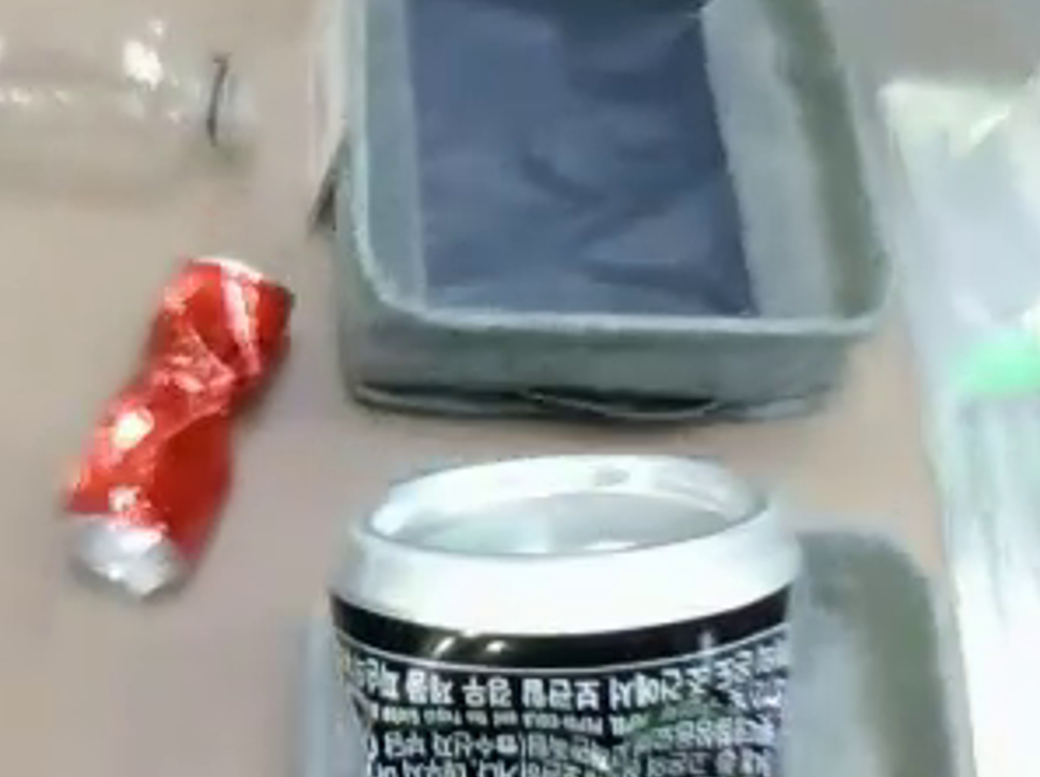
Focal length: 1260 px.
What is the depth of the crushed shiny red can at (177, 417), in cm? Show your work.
Physical size ≈ 13.4 cm
Endpoints: (112, 583), (239, 264)
Apparent size = √((239 − 112)² + (583 − 264)²) = 343 px
Distance from the camera = focal length × physical size / apparent size = 1260 × 13.4 / 343 = 49.2 cm
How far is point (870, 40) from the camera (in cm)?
180.8
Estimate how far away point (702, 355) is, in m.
0.472
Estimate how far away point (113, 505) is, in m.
0.456
